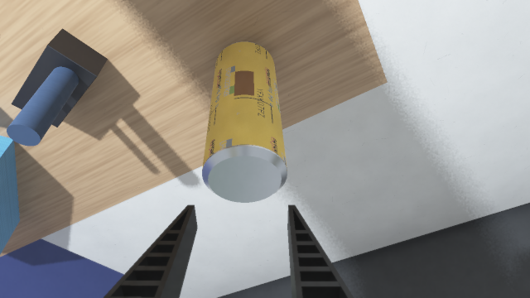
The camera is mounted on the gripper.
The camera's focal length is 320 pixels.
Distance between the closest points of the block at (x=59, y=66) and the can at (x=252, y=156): 9 centimeters
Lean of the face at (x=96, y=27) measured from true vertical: 90 degrees
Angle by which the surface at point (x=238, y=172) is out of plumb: 90 degrees
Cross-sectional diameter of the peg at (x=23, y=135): 2 centimeters
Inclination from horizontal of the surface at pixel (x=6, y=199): 90 degrees
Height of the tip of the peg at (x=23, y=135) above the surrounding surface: 7 centimeters
